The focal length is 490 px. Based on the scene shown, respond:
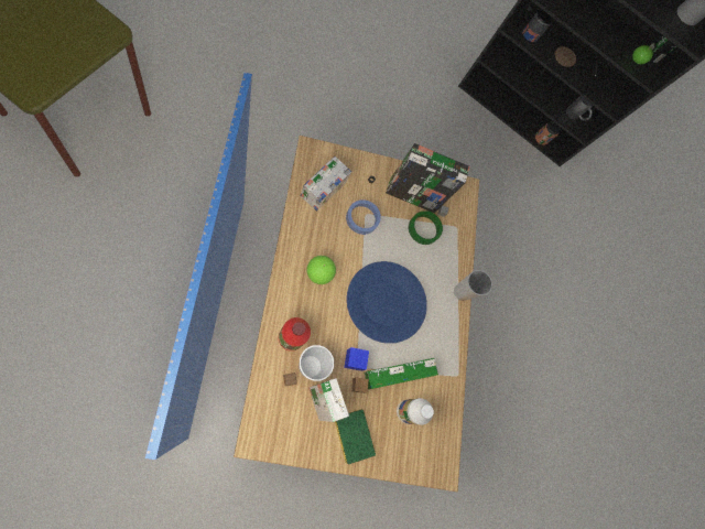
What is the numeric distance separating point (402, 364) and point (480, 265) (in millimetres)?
1016

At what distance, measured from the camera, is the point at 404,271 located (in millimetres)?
1394

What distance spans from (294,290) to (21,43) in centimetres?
117.5

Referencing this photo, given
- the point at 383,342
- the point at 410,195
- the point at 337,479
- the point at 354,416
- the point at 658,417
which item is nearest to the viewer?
the point at 354,416

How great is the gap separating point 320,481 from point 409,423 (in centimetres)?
68.9

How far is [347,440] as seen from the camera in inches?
47.92

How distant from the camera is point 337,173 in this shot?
1.365 m

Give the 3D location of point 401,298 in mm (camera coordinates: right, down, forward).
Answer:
(136, 93, 1380)

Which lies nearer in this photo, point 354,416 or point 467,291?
point 354,416

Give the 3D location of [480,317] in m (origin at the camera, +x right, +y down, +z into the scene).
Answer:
(0.539, 0.225, 2.108)

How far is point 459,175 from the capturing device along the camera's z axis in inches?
51.02

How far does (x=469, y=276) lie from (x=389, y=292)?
21.9cm

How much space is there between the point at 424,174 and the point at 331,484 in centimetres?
116.2

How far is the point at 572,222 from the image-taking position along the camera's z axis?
2.357m

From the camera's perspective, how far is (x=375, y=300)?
135.9 cm

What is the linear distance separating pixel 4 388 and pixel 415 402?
1.395m

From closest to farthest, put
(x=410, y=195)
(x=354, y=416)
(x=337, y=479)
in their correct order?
(x=354, y=416) < (x=410, y=195) < (x=337, y=479)

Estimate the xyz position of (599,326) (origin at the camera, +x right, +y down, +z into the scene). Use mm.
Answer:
(1087, 274, 2230)

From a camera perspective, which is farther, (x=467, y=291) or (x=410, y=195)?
(x=410, y=195)

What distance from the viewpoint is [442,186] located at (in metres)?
1.342

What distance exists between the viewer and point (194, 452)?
170.3 centimetres

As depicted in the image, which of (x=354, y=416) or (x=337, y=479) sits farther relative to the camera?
(x=337, y=479)

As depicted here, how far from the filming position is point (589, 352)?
2.182 m
